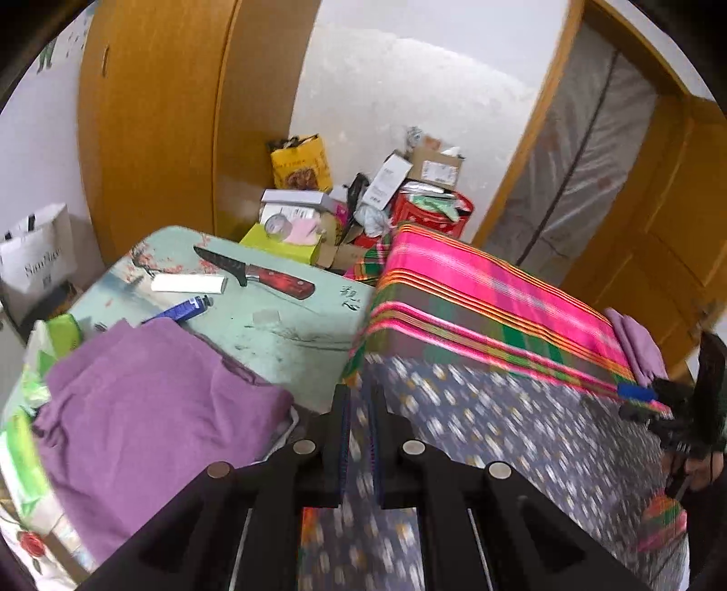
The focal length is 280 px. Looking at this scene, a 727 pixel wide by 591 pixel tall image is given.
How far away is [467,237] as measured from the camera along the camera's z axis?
122.0cm

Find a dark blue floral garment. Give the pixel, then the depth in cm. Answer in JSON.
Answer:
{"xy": [500, 432], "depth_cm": 20.1}

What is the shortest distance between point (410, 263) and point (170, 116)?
76.4 centimetres

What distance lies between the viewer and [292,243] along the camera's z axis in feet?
3.166

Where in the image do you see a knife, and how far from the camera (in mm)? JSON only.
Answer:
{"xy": [259, 273], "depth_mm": 435}

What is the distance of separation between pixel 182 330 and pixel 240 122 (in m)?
0.706

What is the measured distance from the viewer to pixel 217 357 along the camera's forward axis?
29.3 centimetres

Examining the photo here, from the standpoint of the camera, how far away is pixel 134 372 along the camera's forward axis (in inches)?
8.93

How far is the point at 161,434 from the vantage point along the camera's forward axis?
0.680ft

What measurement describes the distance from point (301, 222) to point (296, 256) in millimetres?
164

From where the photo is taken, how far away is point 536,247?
4.708ft

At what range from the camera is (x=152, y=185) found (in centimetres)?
61.8

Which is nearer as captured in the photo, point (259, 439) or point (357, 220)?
point (259, 439)

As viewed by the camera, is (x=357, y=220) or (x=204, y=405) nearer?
(x=204, y=405)

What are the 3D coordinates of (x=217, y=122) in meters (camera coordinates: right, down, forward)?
(-0.381, -0.524, 0.533)

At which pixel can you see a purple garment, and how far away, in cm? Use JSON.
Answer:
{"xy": [150, 400], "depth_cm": 22.1}

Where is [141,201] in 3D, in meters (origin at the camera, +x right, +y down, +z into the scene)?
(-0.726, -0.391, 0.650)

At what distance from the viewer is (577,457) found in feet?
0.653

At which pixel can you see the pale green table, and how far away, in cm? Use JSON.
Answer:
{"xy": [296, 328], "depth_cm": 39.7}

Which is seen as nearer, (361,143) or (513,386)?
(513,386)

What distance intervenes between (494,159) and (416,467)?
125.4cm
